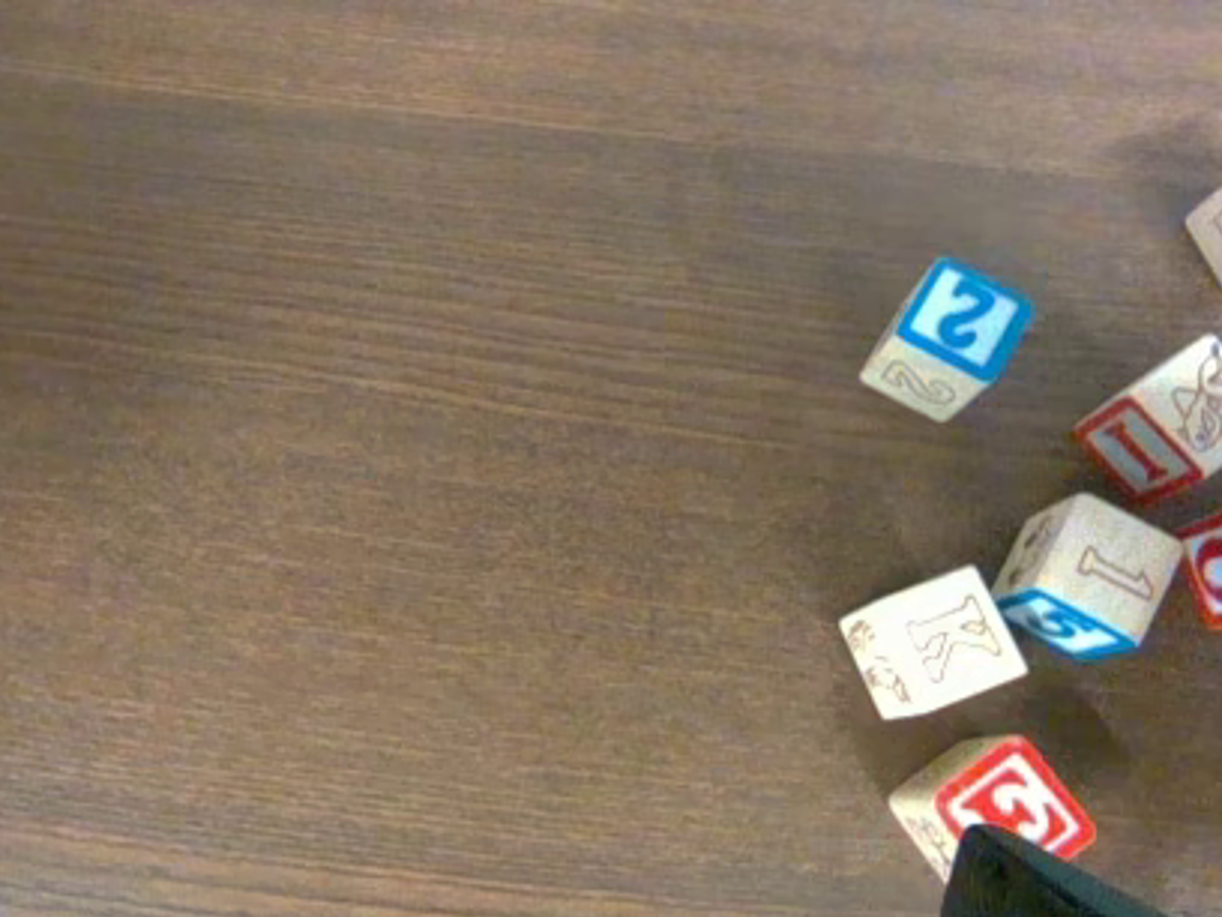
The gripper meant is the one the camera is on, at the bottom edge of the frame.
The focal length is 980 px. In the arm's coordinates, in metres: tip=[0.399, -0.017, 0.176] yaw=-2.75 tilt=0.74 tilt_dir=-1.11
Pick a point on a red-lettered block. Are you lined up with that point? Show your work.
Red-lettered block: pixel (989, 783)
Going straight down, the gripper lands at: (510, 845)
Error right in the image ≈ 0.120 m
Error up in the image ≈ 0.016 m
Image right, in the arm's axes = (cos(yaw), sin(yaw)) = (cos(-2.75), sin(-2.75)) = (-0.924, -0.382)
Image up, in the arm's axes = (-sin(yaw), cos(yaw)) = (0.382, -0.924)
Move = error right * image right + error up * image up = 0.120 * (-0.924, -0.382) + 0.016 * (0.382, -0.924) = (-0.105, -0.061) m
New position = tip + move = (0.399, -0.017) + (-0.105, -0.061) = (0.294, -0.078) m
Distance to move = sqrt((-0.105)^2 + (-0.061)^2) = 0.121 m
Lined up (within 0.02 m)? 0.121 >= 0.02, so no
